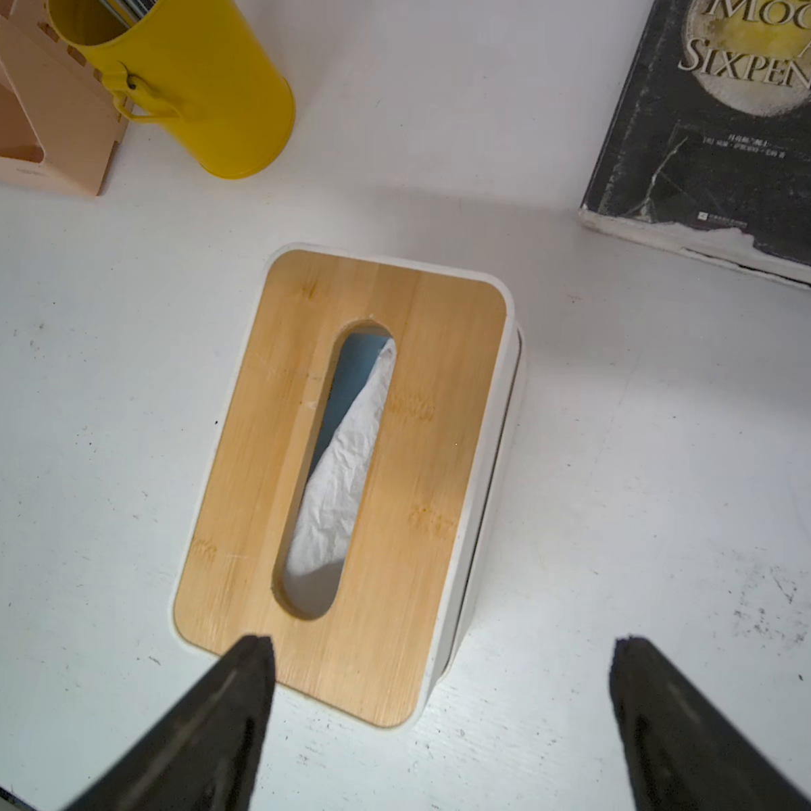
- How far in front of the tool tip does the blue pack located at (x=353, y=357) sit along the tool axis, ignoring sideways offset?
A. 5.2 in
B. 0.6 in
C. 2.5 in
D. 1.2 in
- A
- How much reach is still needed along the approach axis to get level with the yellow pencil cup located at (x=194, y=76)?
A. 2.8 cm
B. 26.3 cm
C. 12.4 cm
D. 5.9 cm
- B
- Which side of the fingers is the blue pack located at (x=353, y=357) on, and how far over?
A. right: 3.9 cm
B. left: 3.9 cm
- B
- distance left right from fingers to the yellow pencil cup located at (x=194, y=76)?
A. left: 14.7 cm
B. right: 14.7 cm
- A
